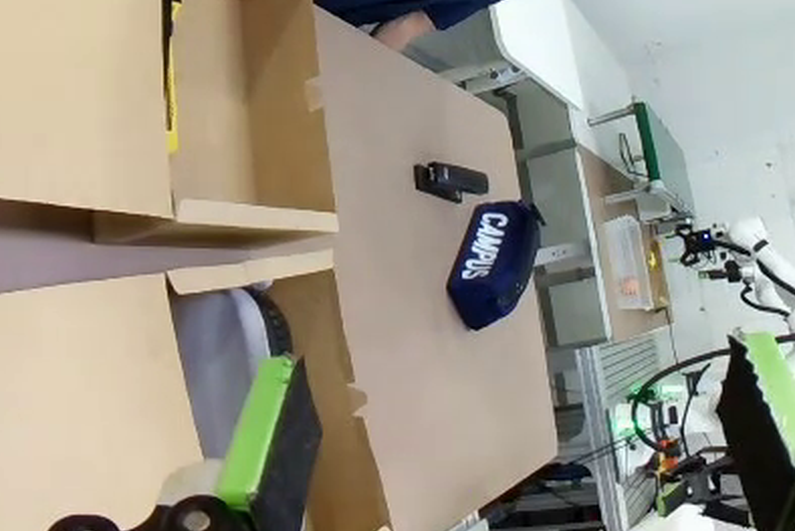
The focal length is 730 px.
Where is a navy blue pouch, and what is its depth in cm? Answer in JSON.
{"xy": [491, 275], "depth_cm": 96.1}
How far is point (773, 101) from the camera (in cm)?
342.6
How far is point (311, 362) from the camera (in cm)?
57.5
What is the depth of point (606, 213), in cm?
205.0
